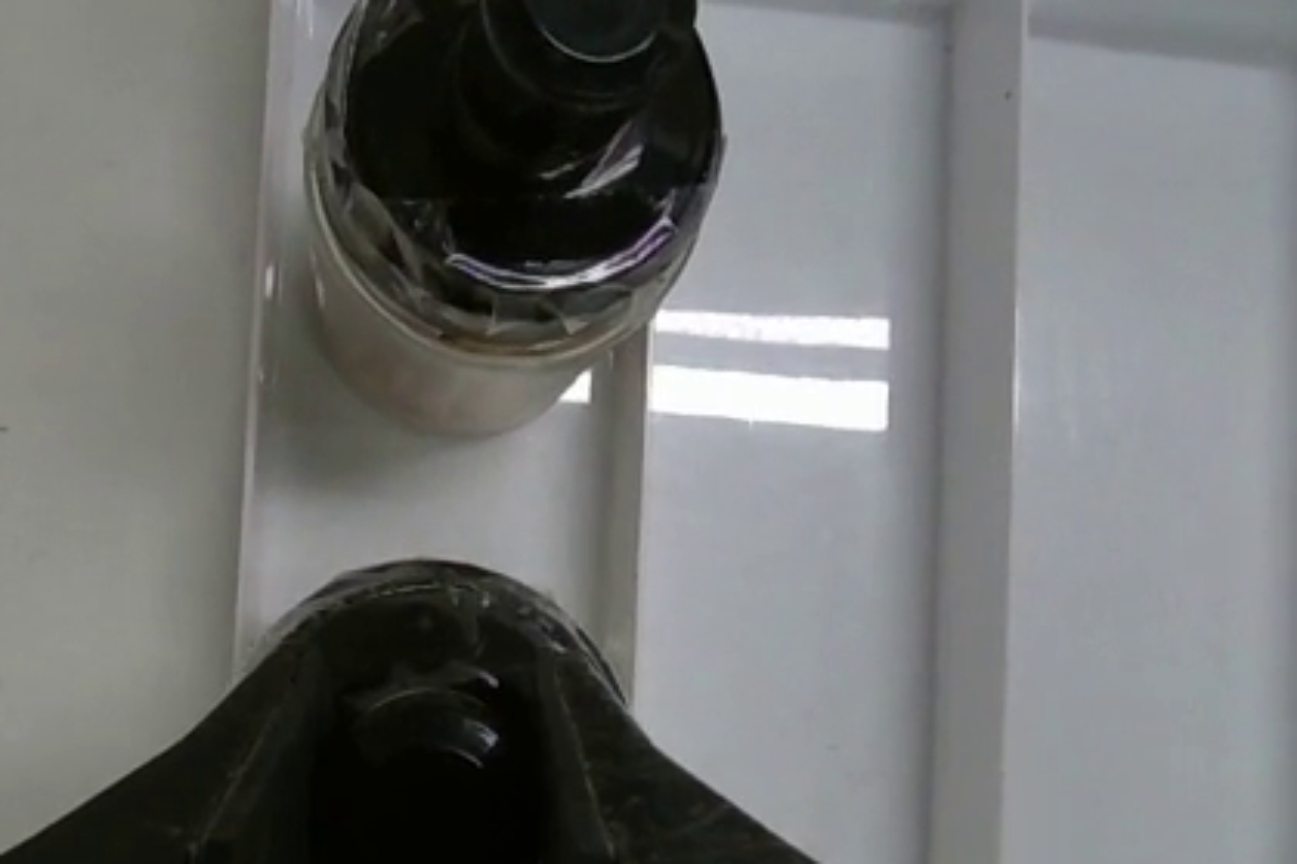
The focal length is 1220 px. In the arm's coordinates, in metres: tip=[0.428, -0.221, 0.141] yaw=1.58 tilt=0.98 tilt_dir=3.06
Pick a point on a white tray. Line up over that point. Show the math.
White tray: at (1004, 524)
Where the gripper would land: (437, 673)
Gap right in the image ≈ 0.136 m
Gap up in the image ≈ 0.030 m
Image right, in the arm's axes = (cos(yaw), sin(yaw)) = (cos(1.58), sin(1.58)) = (-0.009, 1.000)
Image up, in the arm's axes = (-sin(yaw), cos(yaw)) = (-1.000, -0.009)
Move = gap right × image right + gap up × image up = 0.136 × (-0.009, 1.000) + 0.030 × (-1.000, -0.009) = (-0.031, 0.136) m
Target = tip + move = (0.428, -0.221) + (-0.031, 0.136) = (0.397, -0.085) m
Distance to move = √((-0.031)² + 0.136²) = 0.139 m
Lined up to begin with (within 0.02 m)? 0.139 ≥ 0.02, so no
